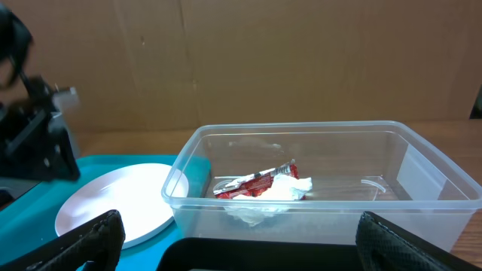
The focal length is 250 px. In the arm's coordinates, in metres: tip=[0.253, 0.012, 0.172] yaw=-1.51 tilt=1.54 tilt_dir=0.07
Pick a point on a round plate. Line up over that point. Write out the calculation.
Round plate: pixel (124, 191)
Where the gripper would land: below the image
Offset right in the image ~ -0.208 m
Offset up in the image ~ 0.254 m
Image right, in the arm's axes = (cos(yaw), sin(yaw)) = (cos(-1.51), sin(-1.51)) = (0.061, -0.998)
Image up, in the arm's axes = (-sin(yaw), cos(yaw)) = (0.998, 0.061)
Move = offset right * image right + offset up * image up = -0.208 * (0.061, -0.998) + 0.254 * (0.998, 0.061) = (0.241, 0.223) m
Target = tip + move = (0.253, 0.012) + (0.241, 0.223) = (0.494, 0.235) m
Length of the move = sqrt(0.241**2 + 0.223**2) = 0.328 m
Lined up before the move (within 0.02 m)? 0.328 >= 0.02, so no
